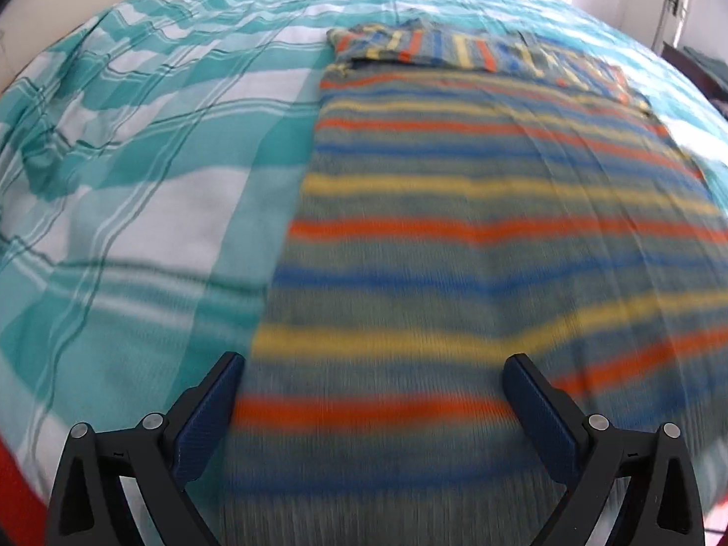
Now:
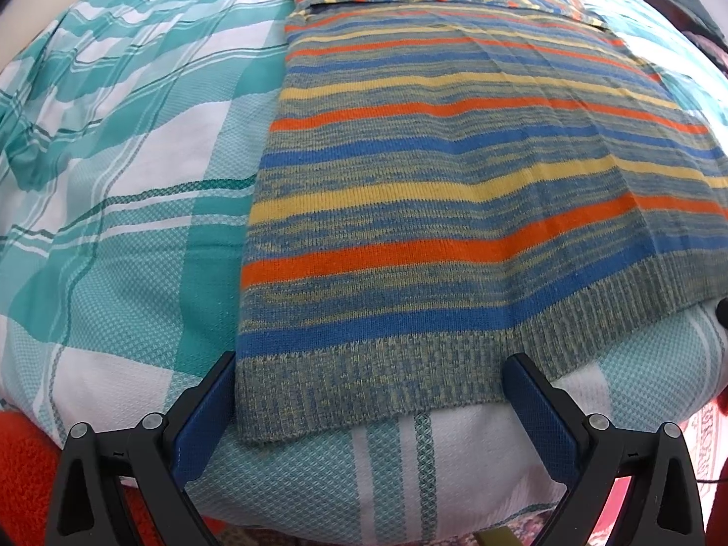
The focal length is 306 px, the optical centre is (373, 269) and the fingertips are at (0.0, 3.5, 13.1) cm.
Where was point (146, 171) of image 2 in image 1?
[150, 236]
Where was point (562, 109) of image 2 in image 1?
[610, 231]
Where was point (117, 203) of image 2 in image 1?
[116, 267]
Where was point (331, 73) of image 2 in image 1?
[364, 160]
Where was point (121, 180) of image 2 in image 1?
[123, 238]
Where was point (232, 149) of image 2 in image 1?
[244, 241]
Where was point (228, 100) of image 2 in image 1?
[246, 171]
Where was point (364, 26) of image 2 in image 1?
[406, 96]
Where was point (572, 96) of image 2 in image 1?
[620, 211]
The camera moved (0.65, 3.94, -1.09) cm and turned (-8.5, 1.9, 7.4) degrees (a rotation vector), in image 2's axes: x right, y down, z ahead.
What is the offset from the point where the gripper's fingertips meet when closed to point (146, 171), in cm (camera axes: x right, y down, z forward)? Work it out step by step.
Same point in image 1: (150, 236)
Lens distortion: too large to triangulate
Estimated depth ≈ 14.6 cm
Right of the camera ≈ -14.2 cm
Down from the camera ≈ -6.2 cm
From the fingertips = (right, down, depth) - fingertips = (-14.2, -6.2, 14.6) - (0.0, 3.5, 13.1) = (-14.2, -9.7, 1.5) cm
Would closing now pinch that exact spot? no
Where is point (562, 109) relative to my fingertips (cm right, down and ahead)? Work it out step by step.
Same point in image 1: (610, 231)
Lens distortion: too large to triangulate
Estimated depth ≈ 13.7 cm
Right of the camera ≈ 11.2 cm
Down from the camera ≈ -9.4 cm
From the fingertips = (right, down, depth) - fingertips = (11.2, -9.4, 13.7) - (0.0, 3.5, 13.1) = (11.2, -12.9, 0.6) cm
Would closing now pinch that exact spot? no
